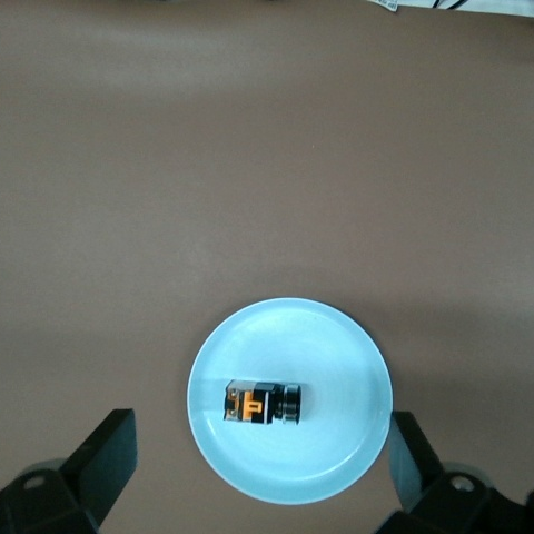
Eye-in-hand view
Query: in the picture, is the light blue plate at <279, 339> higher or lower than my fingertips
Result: Higher.
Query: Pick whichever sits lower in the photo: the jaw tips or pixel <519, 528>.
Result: Pixel <519, 528>.
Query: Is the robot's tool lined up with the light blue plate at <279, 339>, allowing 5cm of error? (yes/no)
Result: Yes.
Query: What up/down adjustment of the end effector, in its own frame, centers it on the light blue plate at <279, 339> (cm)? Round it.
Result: 2cm down.
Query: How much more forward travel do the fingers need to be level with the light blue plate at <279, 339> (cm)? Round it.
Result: 24cm.
